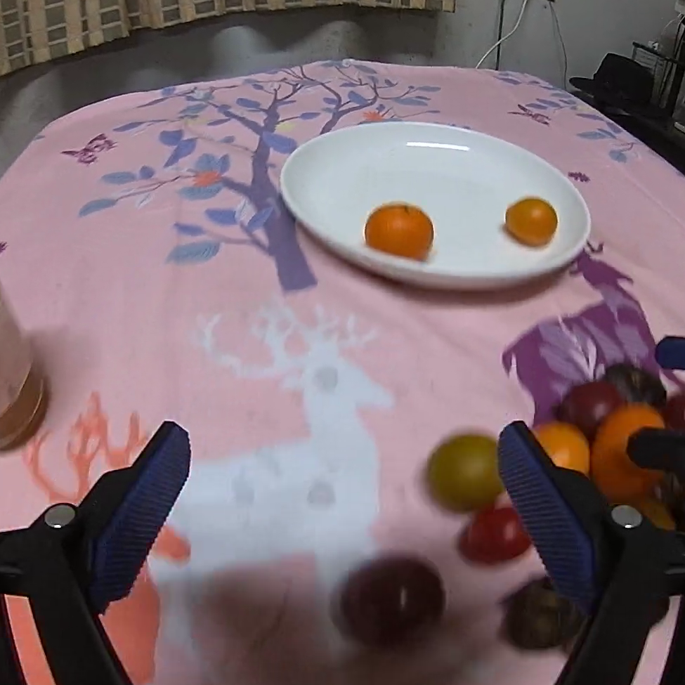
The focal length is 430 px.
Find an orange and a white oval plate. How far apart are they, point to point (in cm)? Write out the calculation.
Orange: pixel (401, 230), depth ≈ 27.1 cm
White oval plate: pixel (463, 175), depth ≈ 39.5 cm
Gap in the image plane ≈ 11.4 cm
Depth gap = 39.5 − 27.1 = 12.4 cm
Straight-line distance = √(gap in the image plane² + depth gap²) = √(11.4² + 12.4²) = 16.8 cm
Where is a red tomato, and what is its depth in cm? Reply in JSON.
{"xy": [494, 537], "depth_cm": 15.2}
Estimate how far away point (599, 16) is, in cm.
100.7
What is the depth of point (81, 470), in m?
0.18
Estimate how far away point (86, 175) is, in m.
0.39
